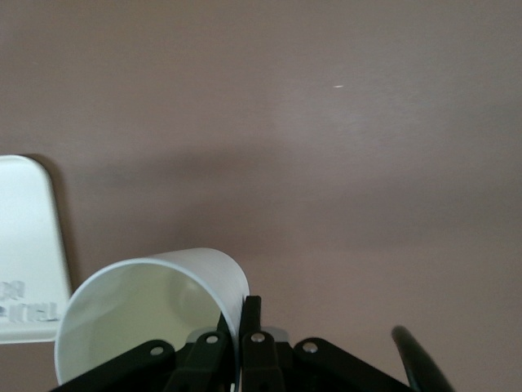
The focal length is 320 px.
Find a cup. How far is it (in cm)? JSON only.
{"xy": [165, 296], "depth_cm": 19.7}
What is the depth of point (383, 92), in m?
0.32
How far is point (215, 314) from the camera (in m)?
0.21
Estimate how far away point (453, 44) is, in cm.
31.1
